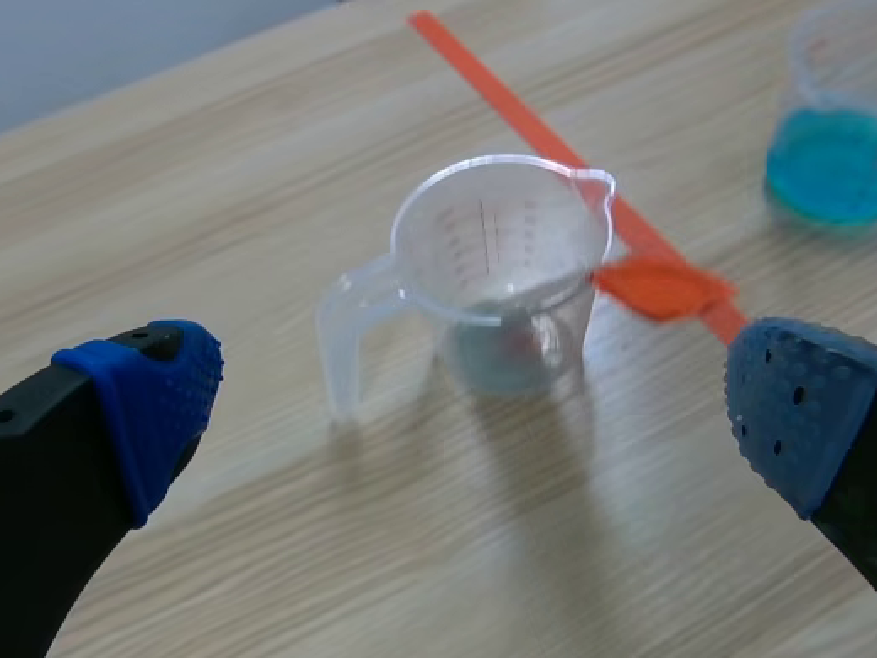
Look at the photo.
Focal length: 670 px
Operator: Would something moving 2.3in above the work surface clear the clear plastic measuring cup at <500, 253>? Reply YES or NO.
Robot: NO
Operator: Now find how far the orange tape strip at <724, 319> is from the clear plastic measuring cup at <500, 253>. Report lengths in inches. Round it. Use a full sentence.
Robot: The clear plastic measuring cup at <500, 253> and the orange tape strip at <724, 319> are 5in apart.
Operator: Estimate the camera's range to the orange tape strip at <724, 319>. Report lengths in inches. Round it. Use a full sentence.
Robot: The range from the camera to the orange tape strip at <724, 319> is 13in.
